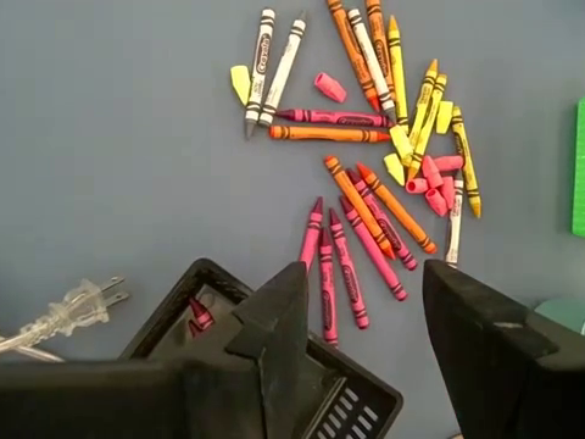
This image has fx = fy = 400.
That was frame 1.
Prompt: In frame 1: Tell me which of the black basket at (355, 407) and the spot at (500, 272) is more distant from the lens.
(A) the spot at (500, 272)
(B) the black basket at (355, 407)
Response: (A)

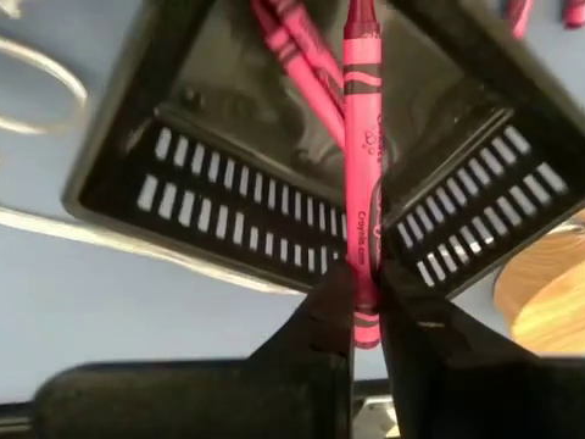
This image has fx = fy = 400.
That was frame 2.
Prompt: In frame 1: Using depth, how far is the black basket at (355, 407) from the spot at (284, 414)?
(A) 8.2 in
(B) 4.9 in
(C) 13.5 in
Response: (A)

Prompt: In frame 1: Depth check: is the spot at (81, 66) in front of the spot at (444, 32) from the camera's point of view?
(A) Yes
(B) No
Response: (A)

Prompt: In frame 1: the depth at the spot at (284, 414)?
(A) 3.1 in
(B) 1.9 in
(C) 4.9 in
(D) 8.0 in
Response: (A)

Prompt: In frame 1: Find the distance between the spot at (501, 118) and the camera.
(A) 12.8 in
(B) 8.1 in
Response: (A)

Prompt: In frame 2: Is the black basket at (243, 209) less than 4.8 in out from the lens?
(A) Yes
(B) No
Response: (B)

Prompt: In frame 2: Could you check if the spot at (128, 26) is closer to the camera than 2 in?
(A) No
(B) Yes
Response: (A)

